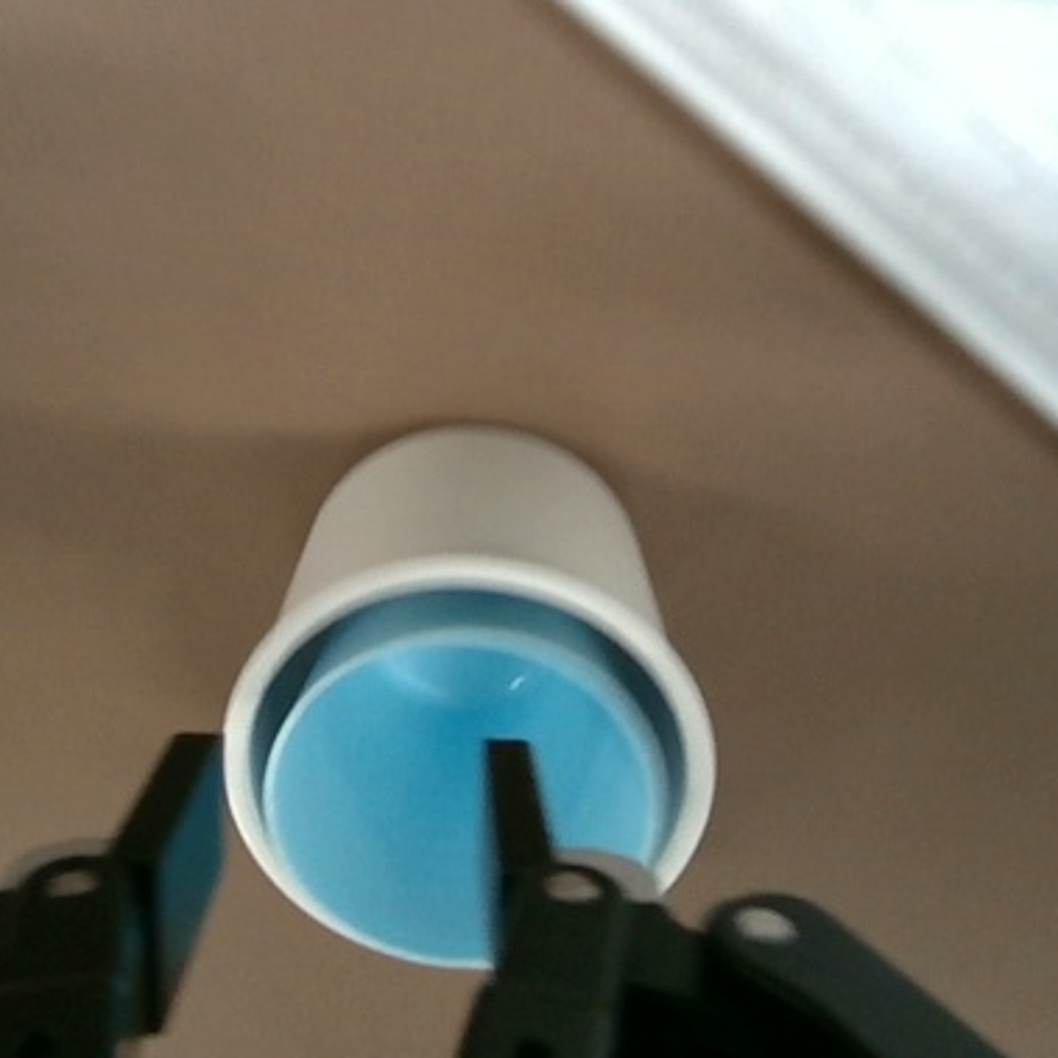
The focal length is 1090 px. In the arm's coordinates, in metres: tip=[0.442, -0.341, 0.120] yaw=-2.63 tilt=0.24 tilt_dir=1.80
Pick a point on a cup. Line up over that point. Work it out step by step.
Cup: at (467, 604)
Spot straight below the gripper: (407, 511)
Offset right in the image ≈ 0.017 m
Offset up in the image ≈ 0.016 m, after correcting for the viewing angle (in raw pixels, the point is below the landing spot)
Image right, in the arm's axes = (cos(yaw), sin(yaw)) = (cos(-2.63), sin(-2.63)) = (-0.872, -0.490)
Image up, in the arm's axes = (-sin(yaw), cos(yaw)) = (0.490, -0.872)
Move = offset right × image right + offset up × image up = 0.017 × (-0.872, -0.490) + 0.016 × (0.490, -0.872) = (-0.007, -0.022) m
Target = tip + move = (0.442, -0.341) + (-0.007, -0.022) = (0.435, -0.363) m
Length of the move = √((-0.007)² + (-0.022)²) = 0.023 m
Lined up to begin with (within 0.02 m)? 0.023 ≥ 0.02, so no
